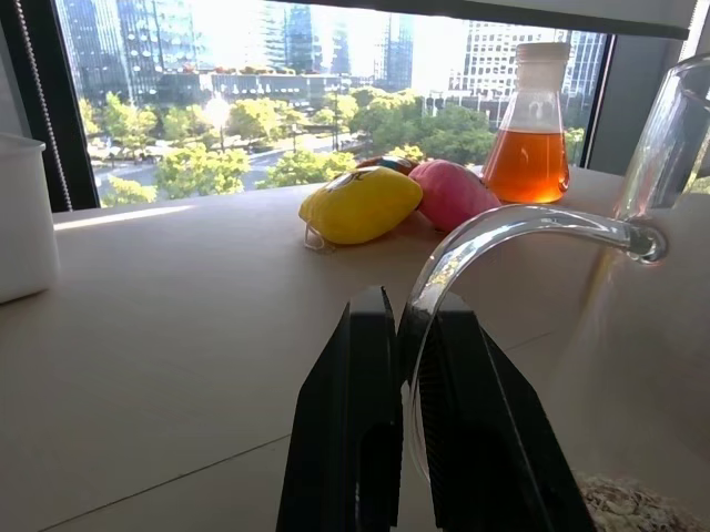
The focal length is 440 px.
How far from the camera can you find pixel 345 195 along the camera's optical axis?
0.38 meters

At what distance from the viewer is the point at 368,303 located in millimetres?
83

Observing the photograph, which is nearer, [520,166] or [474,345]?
[474,345]

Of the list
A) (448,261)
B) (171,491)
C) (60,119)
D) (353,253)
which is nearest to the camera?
(448,261)

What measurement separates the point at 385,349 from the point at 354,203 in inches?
12.29

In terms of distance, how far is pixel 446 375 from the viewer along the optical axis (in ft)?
0.23

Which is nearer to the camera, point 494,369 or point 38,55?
point 494,369

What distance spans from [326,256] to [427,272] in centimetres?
29.1

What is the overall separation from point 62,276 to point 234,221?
171 millimetres

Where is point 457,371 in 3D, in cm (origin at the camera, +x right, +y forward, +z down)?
(1.6, 6.9, 1.6)

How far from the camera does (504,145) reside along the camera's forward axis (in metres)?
0.48

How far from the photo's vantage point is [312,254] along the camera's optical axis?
384mm

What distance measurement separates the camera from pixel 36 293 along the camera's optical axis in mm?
314

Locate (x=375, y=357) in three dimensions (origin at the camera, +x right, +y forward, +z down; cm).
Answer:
(0.3, 7.0, 1.4)

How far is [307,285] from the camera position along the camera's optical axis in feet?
1.08

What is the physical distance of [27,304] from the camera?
302mm

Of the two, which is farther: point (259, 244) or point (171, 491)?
point (259, 244)

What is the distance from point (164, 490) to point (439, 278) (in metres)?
0.14

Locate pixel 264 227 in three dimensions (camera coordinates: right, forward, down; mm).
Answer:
(-91, 450, -38)

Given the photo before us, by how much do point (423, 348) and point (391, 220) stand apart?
315 mm

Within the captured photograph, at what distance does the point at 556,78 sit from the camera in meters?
0.46

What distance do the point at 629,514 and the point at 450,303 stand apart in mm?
86

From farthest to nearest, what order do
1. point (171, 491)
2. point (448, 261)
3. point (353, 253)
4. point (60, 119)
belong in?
point (60, 119), point (353, 253), point (171, 491), point (448, 261)
